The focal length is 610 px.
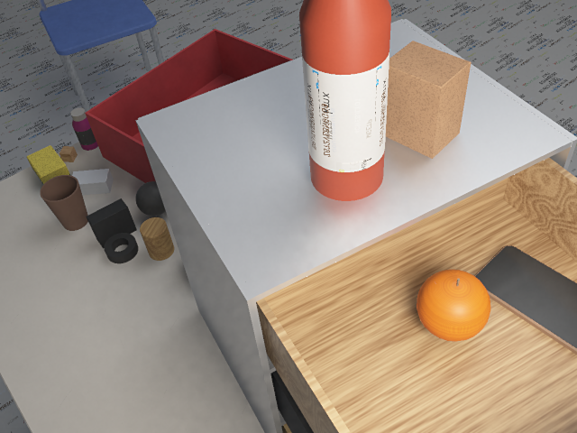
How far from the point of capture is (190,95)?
1.441 meters

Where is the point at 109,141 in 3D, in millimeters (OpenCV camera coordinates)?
(-365, -154, 1238)

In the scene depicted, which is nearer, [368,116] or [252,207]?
[368,116]

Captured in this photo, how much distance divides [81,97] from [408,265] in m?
2.298

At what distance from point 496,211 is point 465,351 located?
0.683 feet

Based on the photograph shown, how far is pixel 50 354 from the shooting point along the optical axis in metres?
0.989

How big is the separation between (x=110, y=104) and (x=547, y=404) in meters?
1.011

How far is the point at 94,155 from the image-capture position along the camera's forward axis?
52.13 inches

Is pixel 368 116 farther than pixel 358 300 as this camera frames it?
No

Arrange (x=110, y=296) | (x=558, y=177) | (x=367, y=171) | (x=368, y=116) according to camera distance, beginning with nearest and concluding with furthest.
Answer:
(x=368, y=116)
(x=367, y=171)
(x=558, y=177)
(x=110, y=296)

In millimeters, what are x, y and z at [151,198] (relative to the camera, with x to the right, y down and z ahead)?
(-256, -35, 1136)

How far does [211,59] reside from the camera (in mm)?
1442

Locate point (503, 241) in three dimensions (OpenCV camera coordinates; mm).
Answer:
(257, 30, 725)

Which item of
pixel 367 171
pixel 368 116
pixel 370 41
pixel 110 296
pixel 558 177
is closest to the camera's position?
pixel 370 41

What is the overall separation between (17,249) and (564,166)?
96.0cm

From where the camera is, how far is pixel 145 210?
3.766 ft

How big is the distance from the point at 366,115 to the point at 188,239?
30.2cm

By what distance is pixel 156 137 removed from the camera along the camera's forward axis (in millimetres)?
705

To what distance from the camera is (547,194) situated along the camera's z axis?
69.3 centimetres

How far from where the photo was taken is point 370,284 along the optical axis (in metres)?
0.697

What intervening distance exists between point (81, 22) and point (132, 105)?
156.3cm

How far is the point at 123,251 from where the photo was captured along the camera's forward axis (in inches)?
43.45
